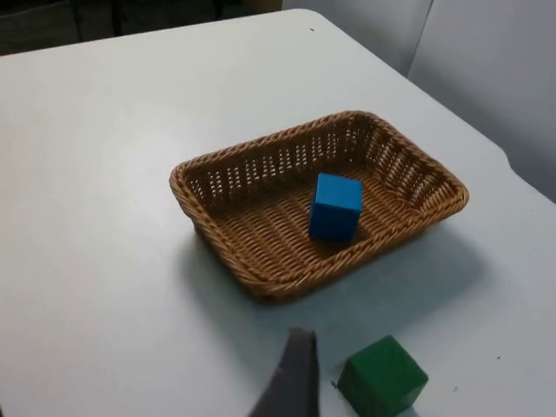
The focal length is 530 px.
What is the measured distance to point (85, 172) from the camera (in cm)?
63.2

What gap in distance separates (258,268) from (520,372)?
277mm

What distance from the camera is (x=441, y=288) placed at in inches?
22.95

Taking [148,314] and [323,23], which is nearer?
[148,314]

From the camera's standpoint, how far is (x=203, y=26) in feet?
3.045

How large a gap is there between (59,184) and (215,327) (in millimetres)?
261

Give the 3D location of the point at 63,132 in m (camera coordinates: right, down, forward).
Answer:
(-0.270, -0.116, 0.677)

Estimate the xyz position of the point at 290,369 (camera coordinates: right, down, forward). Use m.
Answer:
(0.002, 0.026, 0.095)

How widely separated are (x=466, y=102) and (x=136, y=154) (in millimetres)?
542

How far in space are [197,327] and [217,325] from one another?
1.9cm

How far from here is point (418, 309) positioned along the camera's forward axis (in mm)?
558

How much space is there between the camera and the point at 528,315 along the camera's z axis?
22.58 inches

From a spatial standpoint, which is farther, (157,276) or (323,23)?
(323,23)

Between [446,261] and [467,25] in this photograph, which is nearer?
[446,261]

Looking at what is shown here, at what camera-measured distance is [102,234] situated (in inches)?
22.41

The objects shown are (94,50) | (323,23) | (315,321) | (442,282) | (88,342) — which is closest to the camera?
(88,342)

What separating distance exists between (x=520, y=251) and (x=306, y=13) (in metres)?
0.627

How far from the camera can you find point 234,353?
19.34 inches

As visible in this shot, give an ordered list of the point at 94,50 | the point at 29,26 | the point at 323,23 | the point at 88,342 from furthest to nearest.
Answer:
the point at 29,26 > the point at 323,23 > the point at 94,50 > the point at 88,342

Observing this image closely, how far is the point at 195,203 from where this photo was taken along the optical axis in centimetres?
52.3

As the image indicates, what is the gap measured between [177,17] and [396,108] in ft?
6.359

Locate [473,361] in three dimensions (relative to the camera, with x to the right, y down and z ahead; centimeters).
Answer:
(19.1, 13.5, 52.2)

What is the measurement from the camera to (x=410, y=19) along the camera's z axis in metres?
0.925
